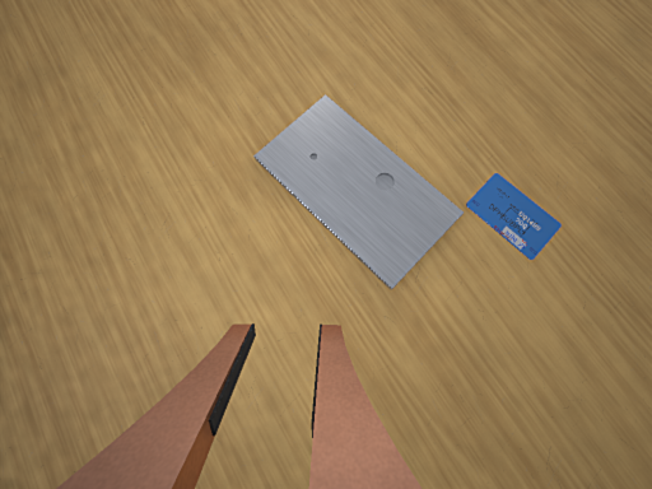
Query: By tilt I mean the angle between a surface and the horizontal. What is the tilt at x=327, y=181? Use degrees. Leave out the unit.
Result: 0
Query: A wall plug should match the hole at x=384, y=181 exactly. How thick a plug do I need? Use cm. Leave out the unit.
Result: 2
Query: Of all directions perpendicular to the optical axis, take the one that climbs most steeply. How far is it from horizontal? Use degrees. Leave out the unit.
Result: 13
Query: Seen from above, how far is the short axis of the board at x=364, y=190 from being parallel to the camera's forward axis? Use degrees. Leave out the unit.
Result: 45
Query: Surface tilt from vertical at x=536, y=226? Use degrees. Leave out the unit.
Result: 90
